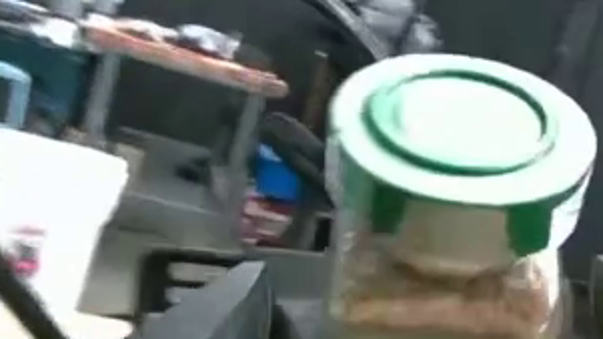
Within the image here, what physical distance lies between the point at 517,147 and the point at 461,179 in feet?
0.046

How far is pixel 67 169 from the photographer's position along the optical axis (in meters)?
2.039

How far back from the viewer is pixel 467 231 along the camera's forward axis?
0.110 m

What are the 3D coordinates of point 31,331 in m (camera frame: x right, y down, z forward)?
(-0.217, 0.131, 0.543)

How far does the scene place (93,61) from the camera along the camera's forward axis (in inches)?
100.21

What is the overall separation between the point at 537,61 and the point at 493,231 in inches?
50.65

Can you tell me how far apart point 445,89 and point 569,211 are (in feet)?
0.110

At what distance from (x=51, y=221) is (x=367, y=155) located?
2.066 metres

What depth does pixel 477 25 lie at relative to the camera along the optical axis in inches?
53.25

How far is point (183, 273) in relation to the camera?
24.0 cm

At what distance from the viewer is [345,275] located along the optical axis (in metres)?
0.129

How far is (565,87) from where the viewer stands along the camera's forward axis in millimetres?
1253

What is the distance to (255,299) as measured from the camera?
91mm

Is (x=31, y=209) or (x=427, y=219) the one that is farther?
(x=31, y=209)

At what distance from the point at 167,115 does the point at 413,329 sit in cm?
296.9

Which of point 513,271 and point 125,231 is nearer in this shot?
point 513,271

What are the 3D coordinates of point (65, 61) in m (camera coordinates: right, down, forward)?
(-0.845, -0.390, 2.426)

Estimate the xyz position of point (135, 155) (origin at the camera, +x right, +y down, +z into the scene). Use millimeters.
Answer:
(-698, -59, 2839)

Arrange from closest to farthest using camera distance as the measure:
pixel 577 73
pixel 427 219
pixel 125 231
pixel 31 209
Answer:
pixel 427 219 → pixel 577 73 → pixel 31 209 → pixel 125 231

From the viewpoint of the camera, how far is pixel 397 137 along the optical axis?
117 millimetres

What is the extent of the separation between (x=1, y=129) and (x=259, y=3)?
6.815 feet

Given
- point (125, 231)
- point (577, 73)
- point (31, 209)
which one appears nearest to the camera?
point (577, 73)

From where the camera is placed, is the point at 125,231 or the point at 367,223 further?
the point at 125,231
